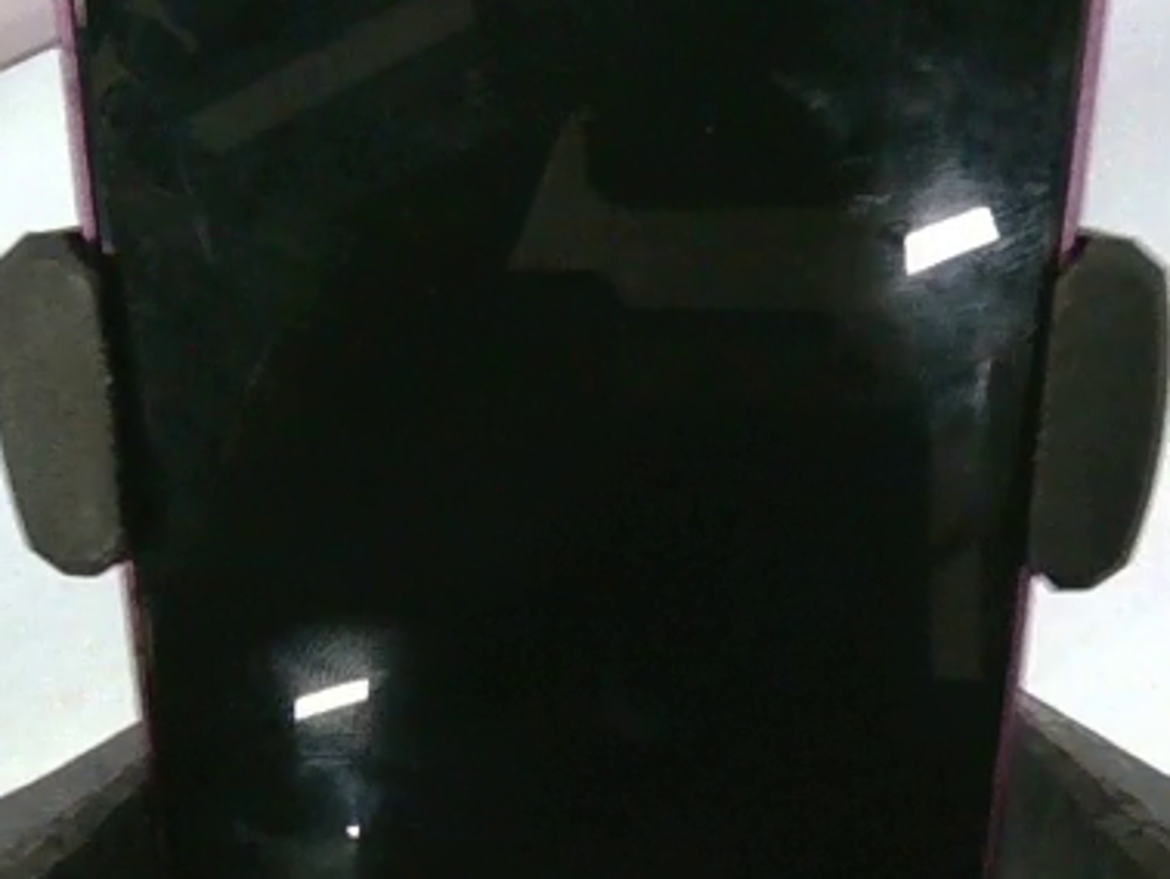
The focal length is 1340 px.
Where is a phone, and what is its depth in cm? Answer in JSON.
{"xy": [580, 85], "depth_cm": 8.7}
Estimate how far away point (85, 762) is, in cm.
11.3
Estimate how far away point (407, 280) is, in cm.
9.2
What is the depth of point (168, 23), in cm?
8.7
